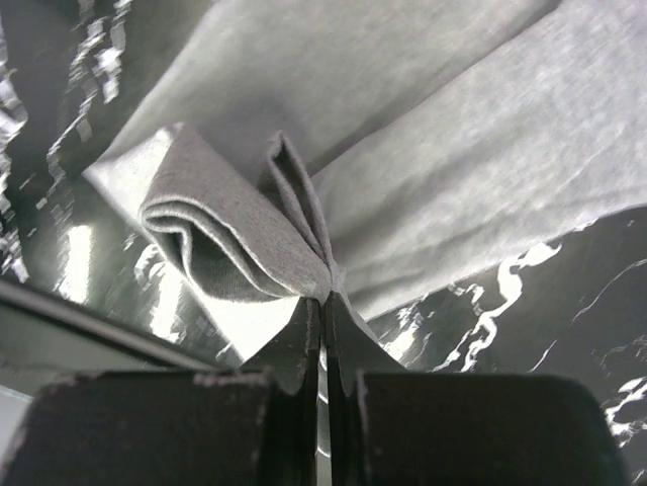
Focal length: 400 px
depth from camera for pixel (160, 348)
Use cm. About 33.3 cm
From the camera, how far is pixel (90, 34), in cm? About 20.3 cm
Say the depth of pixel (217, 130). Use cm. About 22.1 cm
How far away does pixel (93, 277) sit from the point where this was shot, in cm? About 29.8 cm
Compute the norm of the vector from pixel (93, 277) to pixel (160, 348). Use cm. About 8.0 cm
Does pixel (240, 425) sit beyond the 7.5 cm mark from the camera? No
